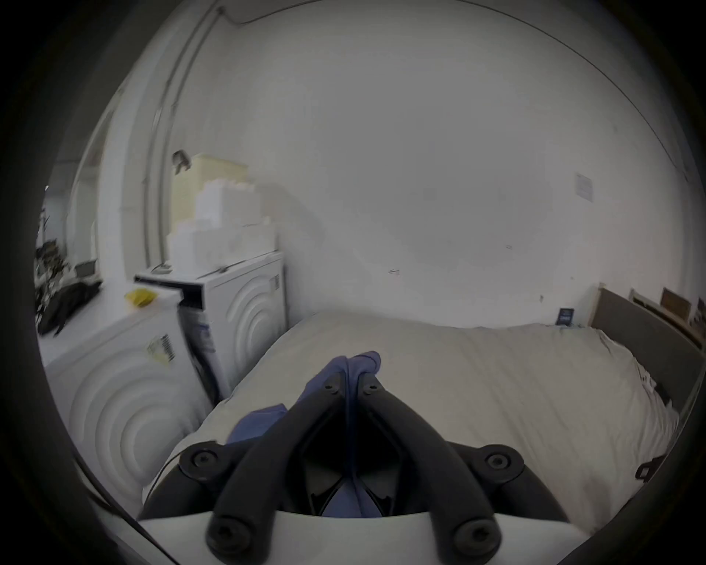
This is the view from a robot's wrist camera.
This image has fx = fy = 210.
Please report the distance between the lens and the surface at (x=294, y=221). Close to 113.7 cm.
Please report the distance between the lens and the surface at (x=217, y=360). Close to 61.0 cm.
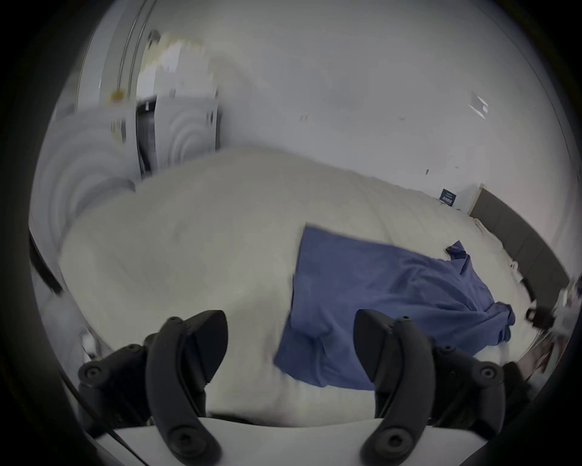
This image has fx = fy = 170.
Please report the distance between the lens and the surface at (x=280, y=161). Close to 84.3 cm.
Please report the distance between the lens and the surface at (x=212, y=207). Close to 40.5 cm.
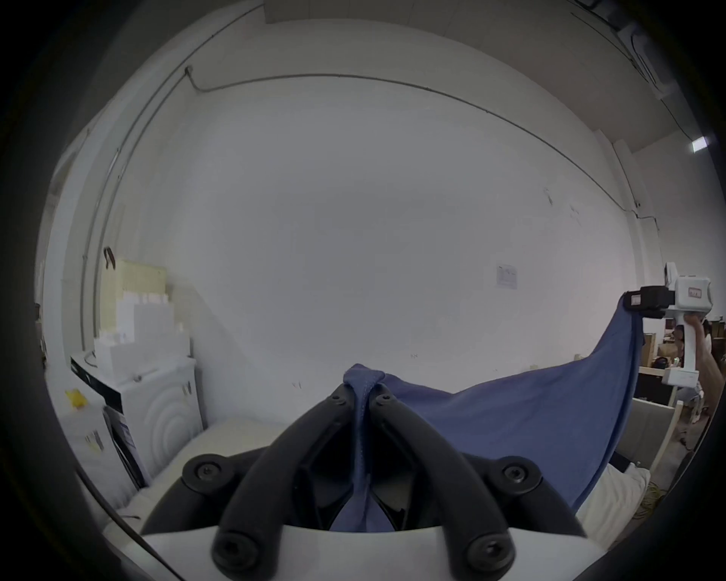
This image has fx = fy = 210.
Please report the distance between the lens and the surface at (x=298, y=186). Close to 114.7 cm.
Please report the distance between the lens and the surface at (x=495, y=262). Close to 127.0 cm.
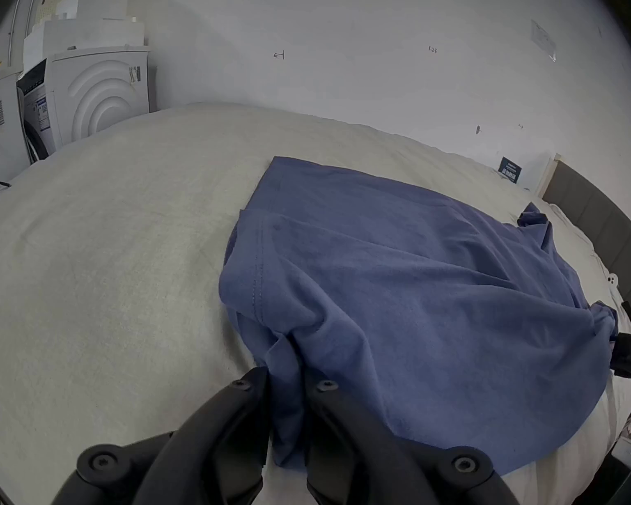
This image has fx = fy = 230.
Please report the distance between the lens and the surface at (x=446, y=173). Close to 49.3 cm.
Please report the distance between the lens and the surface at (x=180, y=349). Close to 9.8 cm.
